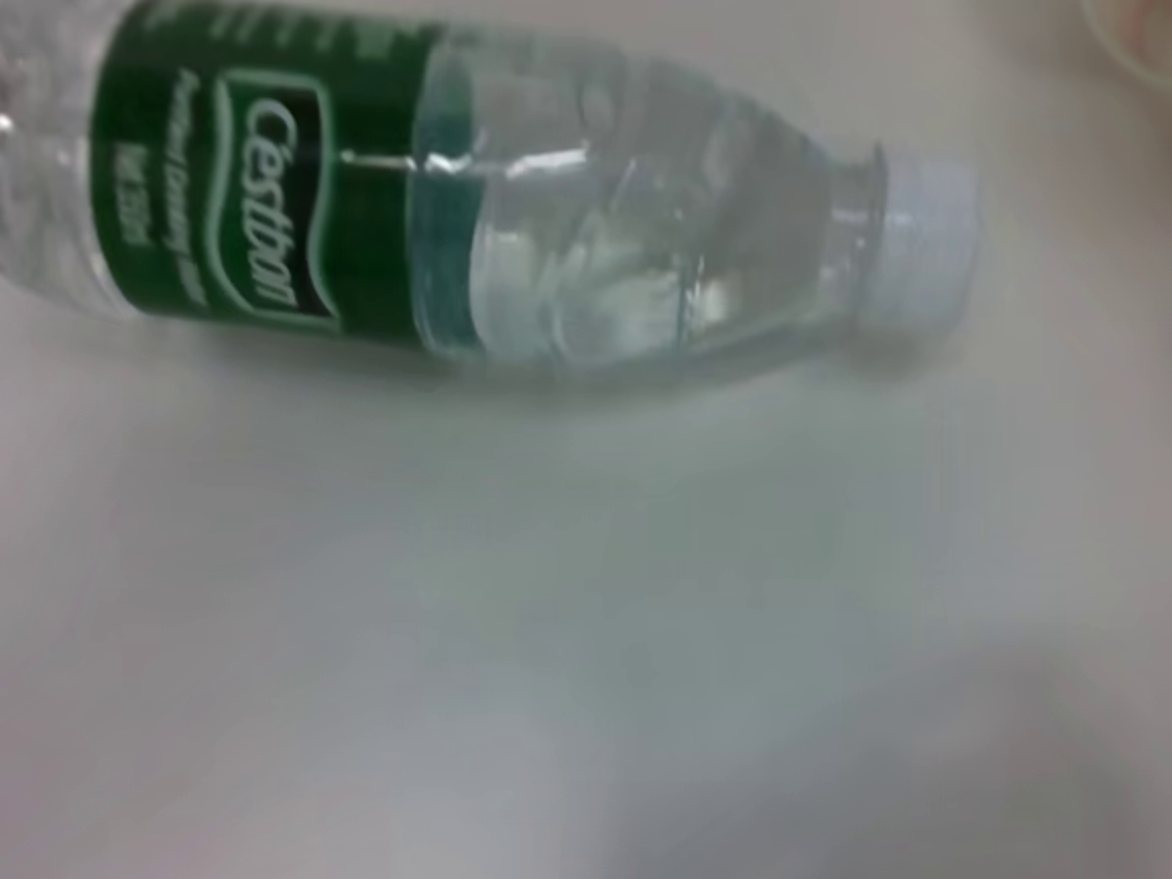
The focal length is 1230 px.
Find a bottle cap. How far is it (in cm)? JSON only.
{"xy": [920, 279], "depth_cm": 22.3}
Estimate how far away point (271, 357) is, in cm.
25.4
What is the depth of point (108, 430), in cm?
24.9
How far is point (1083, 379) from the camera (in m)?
0.252
